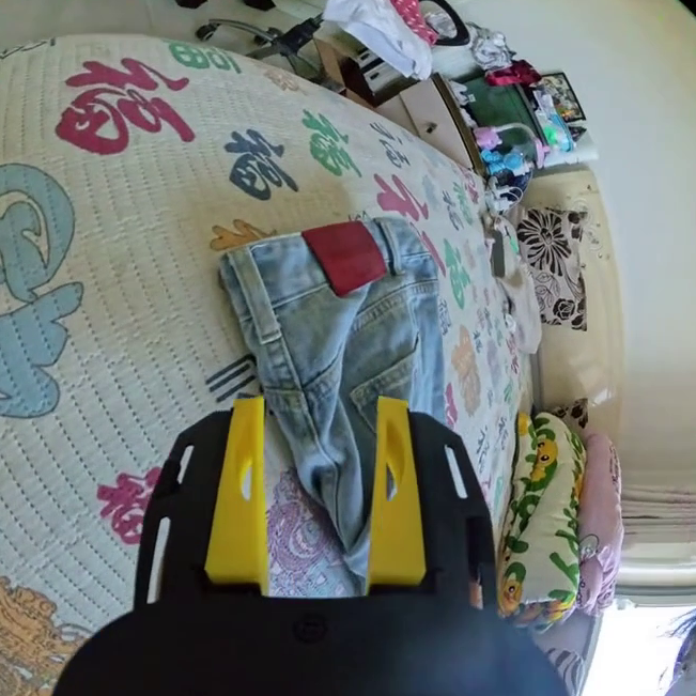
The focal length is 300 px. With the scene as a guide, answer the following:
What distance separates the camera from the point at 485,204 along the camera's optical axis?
1.29m

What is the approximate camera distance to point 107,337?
0.526 ft

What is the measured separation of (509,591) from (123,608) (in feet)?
4.71

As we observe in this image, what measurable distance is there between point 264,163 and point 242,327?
19.5cm

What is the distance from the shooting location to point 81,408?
0.14 meters

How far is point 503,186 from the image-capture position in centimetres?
138.8

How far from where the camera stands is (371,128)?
20.88 inches

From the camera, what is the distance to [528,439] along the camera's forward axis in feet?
4.05

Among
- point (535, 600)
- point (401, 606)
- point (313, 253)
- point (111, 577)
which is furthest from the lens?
point (535, 600)

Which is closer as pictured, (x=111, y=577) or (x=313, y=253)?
(x=111, y=577)

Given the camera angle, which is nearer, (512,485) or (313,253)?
(313,253)

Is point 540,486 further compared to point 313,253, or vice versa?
point 540,486

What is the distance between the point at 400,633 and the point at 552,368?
2277 millimetres

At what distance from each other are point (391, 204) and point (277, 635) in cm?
58.1

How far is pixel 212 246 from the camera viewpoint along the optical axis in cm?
23.1

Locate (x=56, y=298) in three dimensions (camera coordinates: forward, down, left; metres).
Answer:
(0.135, -0.040, 0.186)

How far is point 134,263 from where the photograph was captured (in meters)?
0.18

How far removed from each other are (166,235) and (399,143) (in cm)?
63.7

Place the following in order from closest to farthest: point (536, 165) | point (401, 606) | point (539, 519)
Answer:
1. point (401, 606)
2. point (539, 519)
3. point (536, 165)

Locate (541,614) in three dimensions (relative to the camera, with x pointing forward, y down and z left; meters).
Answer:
(0.858, 1.159, -0.949)

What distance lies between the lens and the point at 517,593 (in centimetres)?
86.4

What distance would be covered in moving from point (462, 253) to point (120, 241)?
0.84 meters

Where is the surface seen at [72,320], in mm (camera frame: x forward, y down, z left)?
(143, -25, 177)
